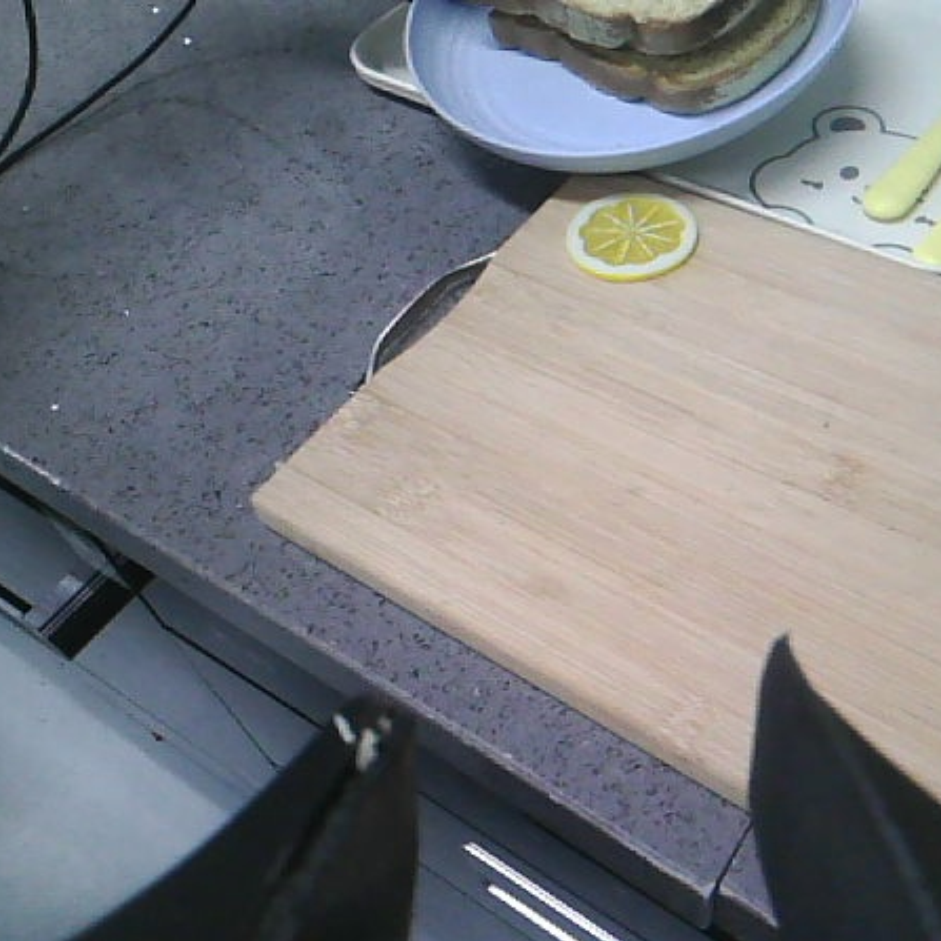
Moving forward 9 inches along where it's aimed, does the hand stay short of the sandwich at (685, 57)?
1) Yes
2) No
1) Yes
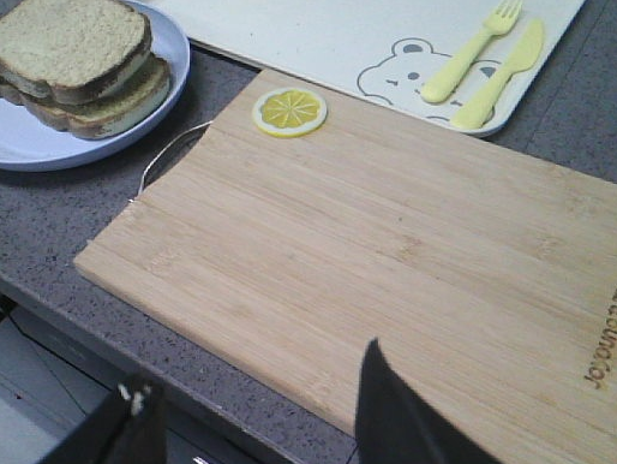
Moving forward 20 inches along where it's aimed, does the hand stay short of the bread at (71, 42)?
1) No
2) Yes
1) No
